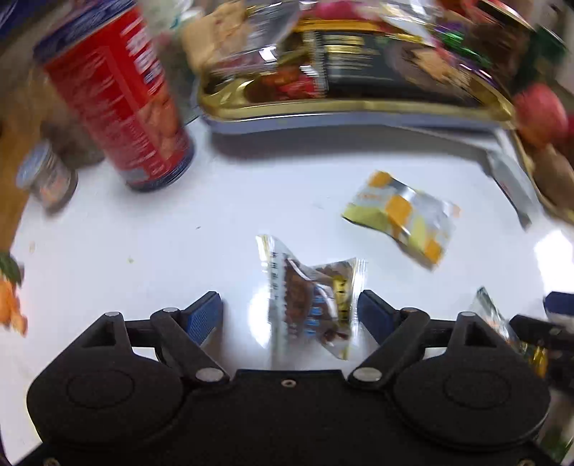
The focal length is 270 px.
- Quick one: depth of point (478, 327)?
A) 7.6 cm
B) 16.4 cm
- A) 7.6 cm
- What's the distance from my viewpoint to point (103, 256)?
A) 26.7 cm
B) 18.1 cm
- B) 18.1 cm
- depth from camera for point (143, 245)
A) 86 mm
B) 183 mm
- B) 183 mm
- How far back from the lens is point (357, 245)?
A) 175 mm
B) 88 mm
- A) 175 mm
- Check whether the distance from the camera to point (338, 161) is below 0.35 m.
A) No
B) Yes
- B) Yes
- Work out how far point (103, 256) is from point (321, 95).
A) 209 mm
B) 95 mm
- A) 209 mm
